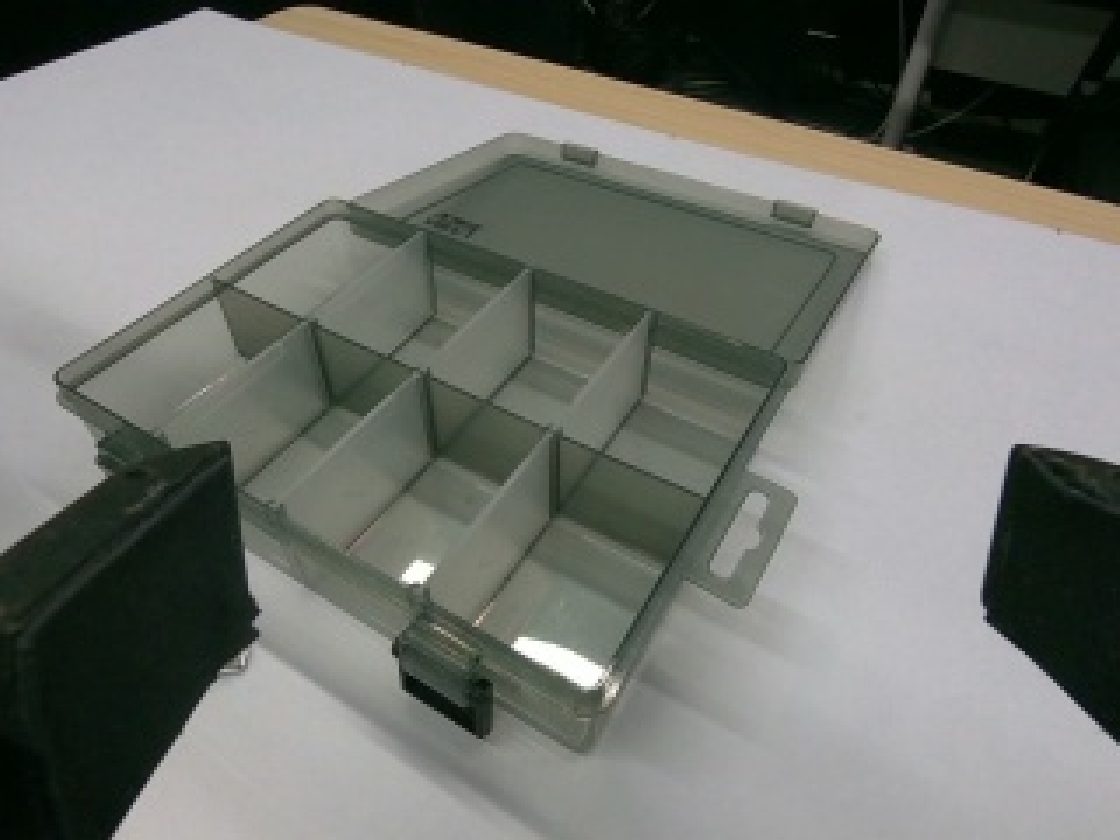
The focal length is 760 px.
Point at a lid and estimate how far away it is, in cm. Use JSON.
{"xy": [733, 260], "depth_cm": 34.7}
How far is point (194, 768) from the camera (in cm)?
19.4
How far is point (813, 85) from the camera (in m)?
1.91
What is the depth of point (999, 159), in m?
1.69
